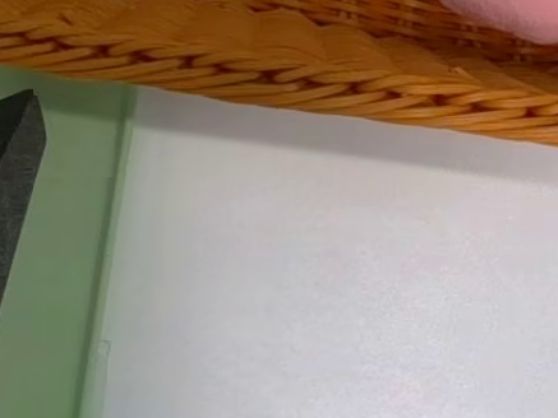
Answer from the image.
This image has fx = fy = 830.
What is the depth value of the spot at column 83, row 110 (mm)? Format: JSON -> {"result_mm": 321}
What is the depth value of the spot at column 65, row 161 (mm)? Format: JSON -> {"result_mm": 321}
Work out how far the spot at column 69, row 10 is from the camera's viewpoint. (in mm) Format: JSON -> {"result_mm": 247}
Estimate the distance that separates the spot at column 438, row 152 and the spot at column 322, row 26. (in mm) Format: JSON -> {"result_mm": 70}
